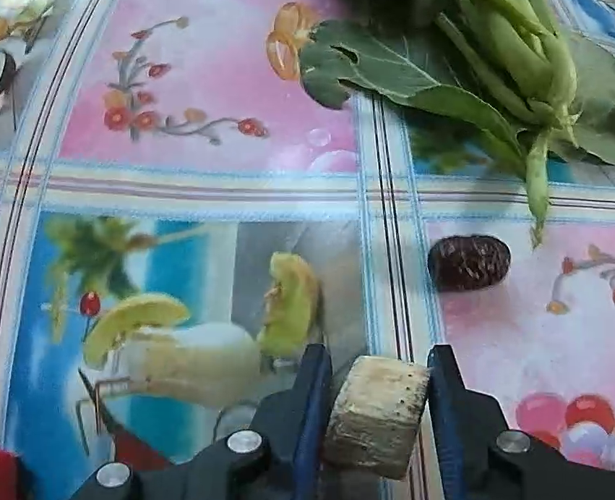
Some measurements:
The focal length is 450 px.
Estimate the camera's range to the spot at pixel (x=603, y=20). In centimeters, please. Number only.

23.7

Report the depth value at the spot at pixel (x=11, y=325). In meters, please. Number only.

0.130

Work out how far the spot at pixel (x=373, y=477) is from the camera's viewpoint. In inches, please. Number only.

4.3

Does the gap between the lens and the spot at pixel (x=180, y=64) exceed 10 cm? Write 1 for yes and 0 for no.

1

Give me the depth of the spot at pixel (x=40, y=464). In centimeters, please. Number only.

10.9

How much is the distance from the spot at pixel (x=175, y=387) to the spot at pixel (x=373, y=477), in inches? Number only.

2.4

